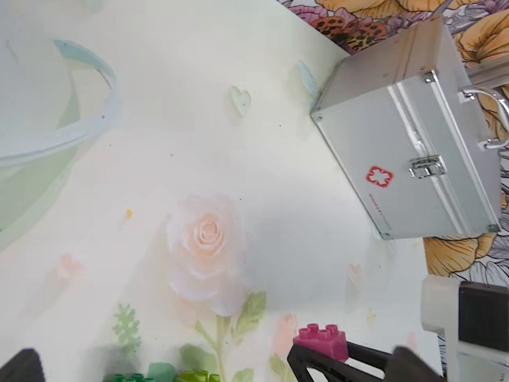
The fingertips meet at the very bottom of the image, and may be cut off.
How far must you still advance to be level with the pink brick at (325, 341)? 5.1in
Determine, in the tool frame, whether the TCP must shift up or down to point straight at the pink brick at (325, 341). down
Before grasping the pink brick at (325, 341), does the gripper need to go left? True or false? false
